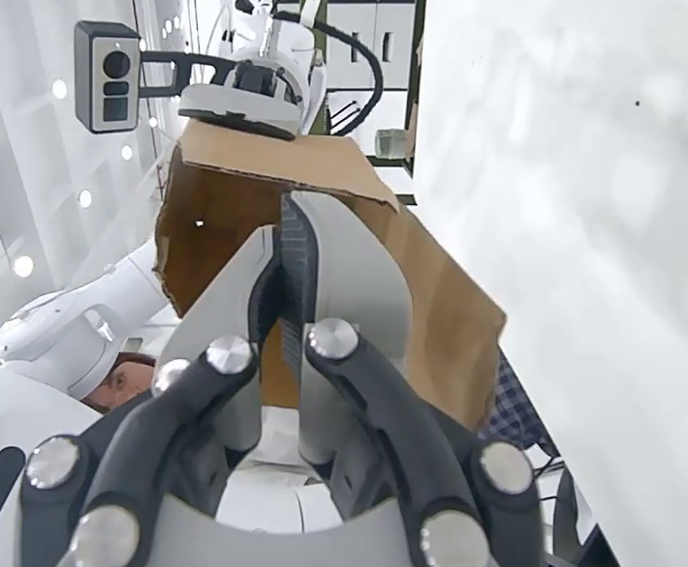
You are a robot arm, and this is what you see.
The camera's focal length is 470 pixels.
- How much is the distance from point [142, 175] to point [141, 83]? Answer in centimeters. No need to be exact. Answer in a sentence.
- Measured point to point, point [142, 175] and point [141, 83] are 737 cm apart.
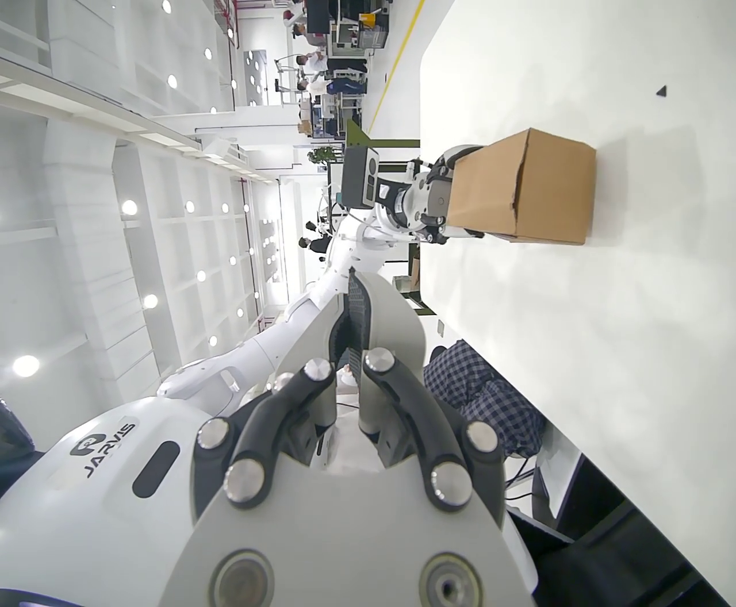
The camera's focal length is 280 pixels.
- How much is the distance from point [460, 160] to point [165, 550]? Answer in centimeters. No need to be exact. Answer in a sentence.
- Measured point to point, point [460, 160] and point [165, 550] are 47 cm apart.
